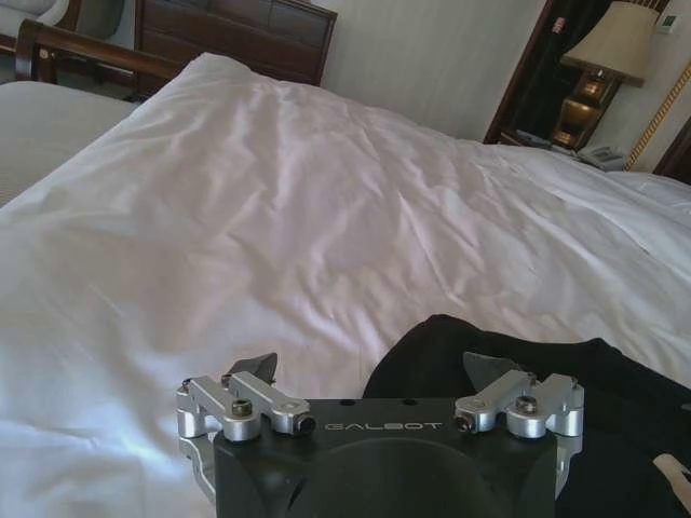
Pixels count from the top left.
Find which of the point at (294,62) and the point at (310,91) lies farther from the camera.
The point at (294,62) is further away.

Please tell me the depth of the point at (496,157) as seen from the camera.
About 1.49 m from the camera.

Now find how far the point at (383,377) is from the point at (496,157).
Close to 1.34 m.

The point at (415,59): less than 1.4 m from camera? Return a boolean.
False

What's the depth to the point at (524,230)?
The depth is 0.80 m.

